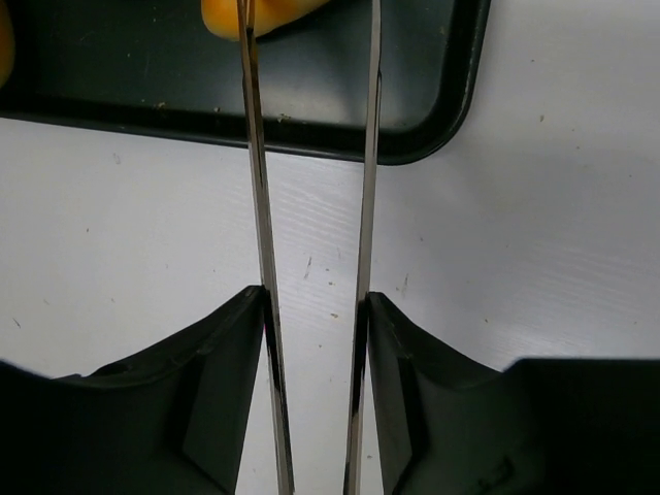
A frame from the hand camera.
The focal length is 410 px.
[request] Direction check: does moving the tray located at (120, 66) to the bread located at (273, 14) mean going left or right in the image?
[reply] Right
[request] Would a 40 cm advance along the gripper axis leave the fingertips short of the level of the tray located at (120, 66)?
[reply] Nope
